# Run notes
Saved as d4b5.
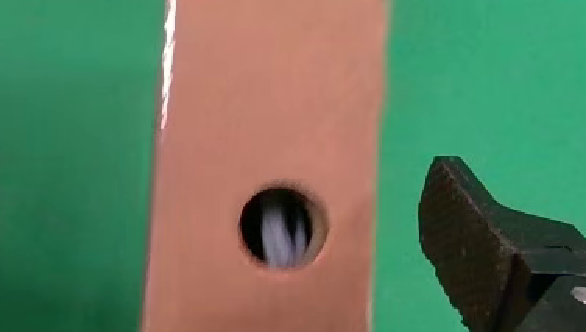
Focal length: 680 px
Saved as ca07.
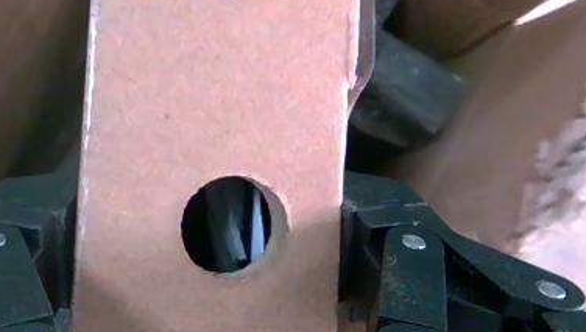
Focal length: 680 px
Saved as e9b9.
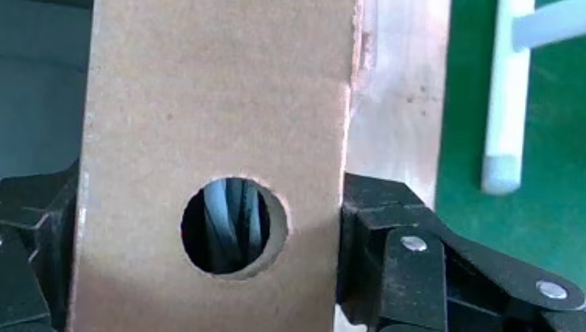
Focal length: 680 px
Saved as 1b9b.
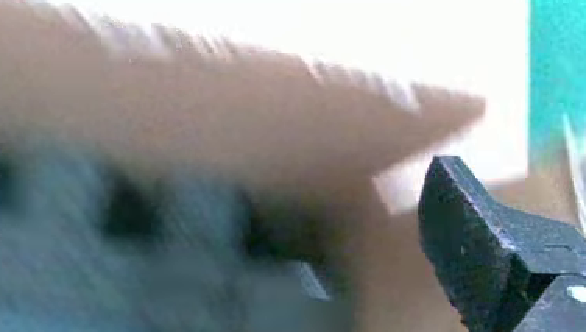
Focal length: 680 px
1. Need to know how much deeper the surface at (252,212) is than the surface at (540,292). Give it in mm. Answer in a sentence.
My estimate is 289 mm.
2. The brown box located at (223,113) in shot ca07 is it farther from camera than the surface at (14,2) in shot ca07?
no
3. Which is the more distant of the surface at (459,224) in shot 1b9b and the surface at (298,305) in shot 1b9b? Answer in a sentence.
I think the surface at (298,305) in shot 1b9b.
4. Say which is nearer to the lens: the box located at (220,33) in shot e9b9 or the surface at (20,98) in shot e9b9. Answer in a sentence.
The box located at (220,33) in shot e9b9 is closest.
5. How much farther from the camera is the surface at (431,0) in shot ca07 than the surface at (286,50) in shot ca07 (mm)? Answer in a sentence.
It's 395 mm deeper.
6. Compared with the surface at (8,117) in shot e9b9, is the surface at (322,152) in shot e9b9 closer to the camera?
yes
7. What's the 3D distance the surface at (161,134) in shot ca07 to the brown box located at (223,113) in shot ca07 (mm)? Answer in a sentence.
I get 12 mm.
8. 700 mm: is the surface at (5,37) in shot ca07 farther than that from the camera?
no
